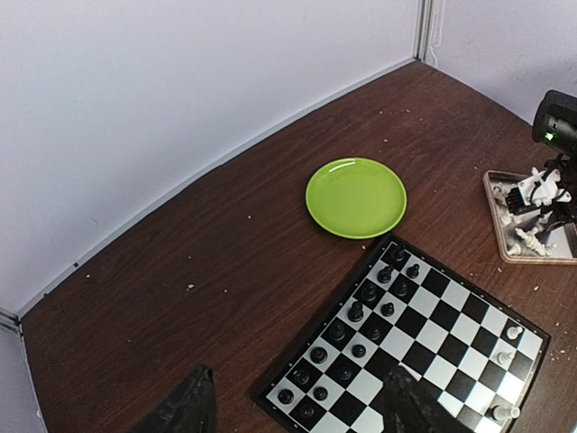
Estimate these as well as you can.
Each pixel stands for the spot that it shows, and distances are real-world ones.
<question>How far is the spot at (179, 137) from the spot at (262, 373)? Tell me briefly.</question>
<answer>roughly 15.5 in</answer>
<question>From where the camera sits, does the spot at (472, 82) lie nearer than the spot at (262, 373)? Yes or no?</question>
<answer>no</answer>
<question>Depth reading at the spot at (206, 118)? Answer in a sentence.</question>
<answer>The depth is 19.3 in.</answer>
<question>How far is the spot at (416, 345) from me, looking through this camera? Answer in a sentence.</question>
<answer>I'd say 12.5 in.</answer>
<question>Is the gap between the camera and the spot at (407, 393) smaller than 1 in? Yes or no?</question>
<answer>no</answer>
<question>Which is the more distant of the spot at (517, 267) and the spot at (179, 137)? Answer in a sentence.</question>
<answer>The spot at (179, 137), it's more distant.</answer>
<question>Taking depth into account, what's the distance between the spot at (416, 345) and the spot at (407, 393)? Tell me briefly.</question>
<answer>11.2 in</answer>
